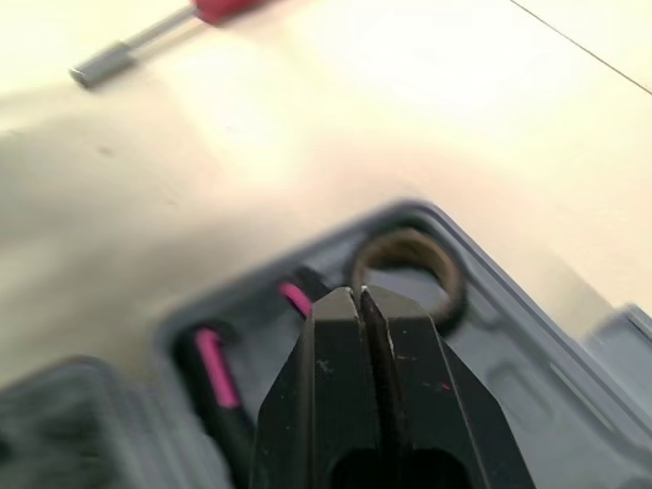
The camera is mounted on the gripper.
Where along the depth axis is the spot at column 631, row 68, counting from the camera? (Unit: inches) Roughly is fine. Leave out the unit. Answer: 11
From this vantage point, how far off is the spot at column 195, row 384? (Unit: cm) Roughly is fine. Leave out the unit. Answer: 15
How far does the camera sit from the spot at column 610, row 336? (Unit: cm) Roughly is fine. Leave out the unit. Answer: 15
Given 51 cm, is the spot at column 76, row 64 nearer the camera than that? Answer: Yes.
